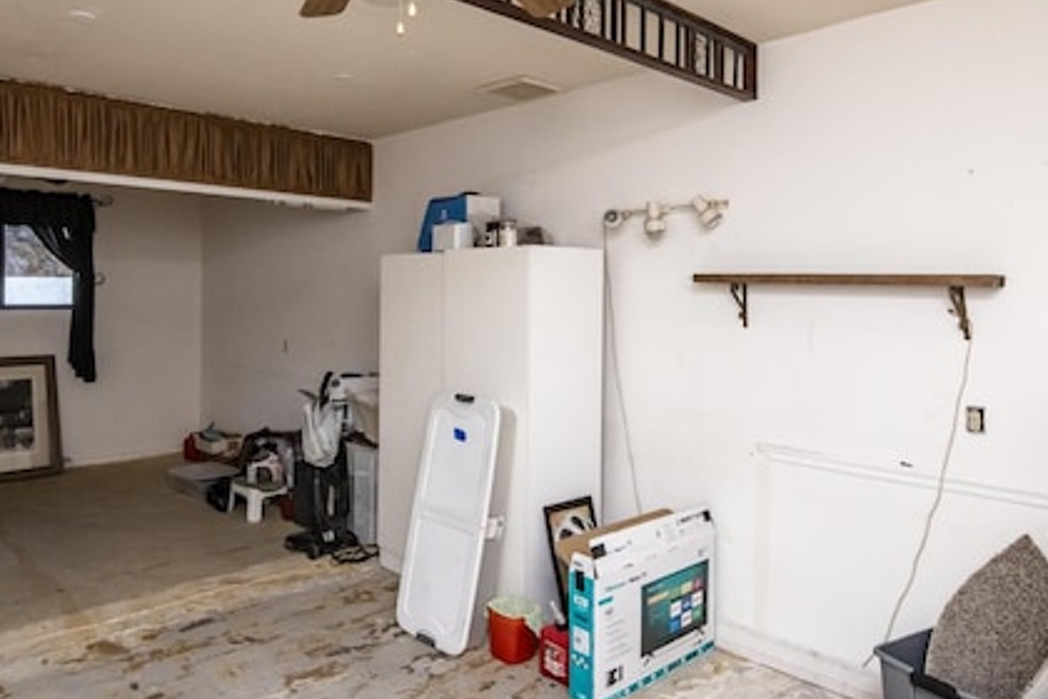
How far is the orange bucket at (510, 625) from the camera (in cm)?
338.7
